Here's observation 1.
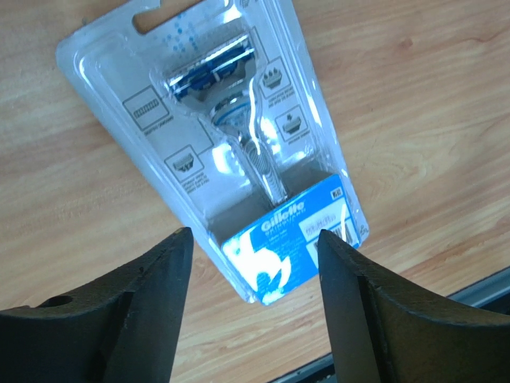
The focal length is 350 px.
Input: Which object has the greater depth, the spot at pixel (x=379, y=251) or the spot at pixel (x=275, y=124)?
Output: The spot at pixel (x=379, y=251).
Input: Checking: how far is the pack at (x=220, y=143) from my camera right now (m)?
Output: Around 0.182 m.
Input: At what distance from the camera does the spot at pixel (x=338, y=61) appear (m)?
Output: Around 0.184 m.
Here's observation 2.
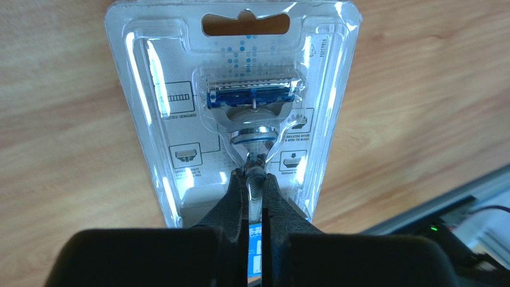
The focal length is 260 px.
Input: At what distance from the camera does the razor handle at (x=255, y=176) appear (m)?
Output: Around 0.125 m.
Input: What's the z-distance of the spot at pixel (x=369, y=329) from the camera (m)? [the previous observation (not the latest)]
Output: Around 0.080 m.
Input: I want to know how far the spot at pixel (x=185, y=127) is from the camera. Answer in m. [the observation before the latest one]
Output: Around 0.171 m.
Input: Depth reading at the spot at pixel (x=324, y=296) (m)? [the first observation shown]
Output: Around 0.131 m.
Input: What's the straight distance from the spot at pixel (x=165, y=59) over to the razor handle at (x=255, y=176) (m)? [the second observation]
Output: Around 0.066 m.
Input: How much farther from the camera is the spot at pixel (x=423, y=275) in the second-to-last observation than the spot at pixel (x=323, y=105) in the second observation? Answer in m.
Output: 0.165 m.
